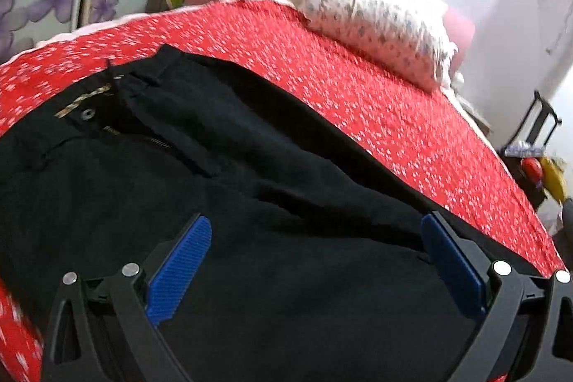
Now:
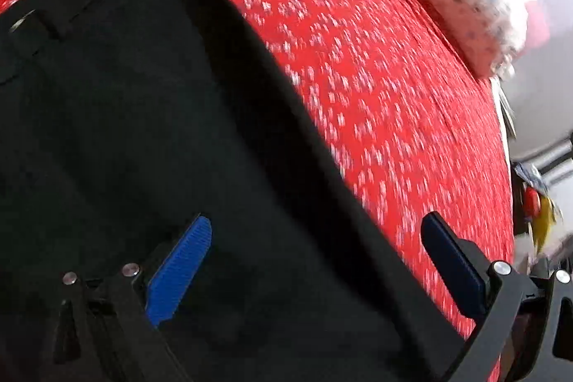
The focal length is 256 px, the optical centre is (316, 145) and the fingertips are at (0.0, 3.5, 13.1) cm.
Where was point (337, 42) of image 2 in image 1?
[305, 88]
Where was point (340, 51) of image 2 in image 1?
[309, 92]
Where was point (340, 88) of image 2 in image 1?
[317, 108]
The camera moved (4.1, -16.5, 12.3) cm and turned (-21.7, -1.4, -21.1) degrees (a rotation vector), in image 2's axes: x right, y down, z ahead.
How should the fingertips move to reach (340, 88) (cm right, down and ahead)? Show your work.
Match in image 1: (317, 108)
Lens distortion: small
Corrected for the turn = (317, 108) rotated by (21.7, 1.4, 21.1) degrees = (358, 5)
Disparity in y = 5 − 88 = -83 px
Pixels from centre = 5 − 145 = -140 px
Depth = (focal length × move down − pixels from centre × move ahead) ÷ disparity = (256 × (-16.5) − (-140) × 12.3) ÷ (-83) = (-4224 − (-1722)) ÷ (-83) = -2502 ÷ (-83) = 30.1 cm
Right of the camera = (x − centre x) × depth ÷ focal length = (340 − 316) × 30.1 ÷ 256 = 2.8 cm
Down from the camera = (y − centre y) × depth ÷ focal length = (88 − 145) × 30.1 ÷ 256 = -6.7 cm
From the fingertips = (right, down, depth) − fingertips = (2.8, -6.7, 30.1) − (0.0, 3.5, 13.1) = (2.8, -10.2, 17.0) cm
Between the fingers? no
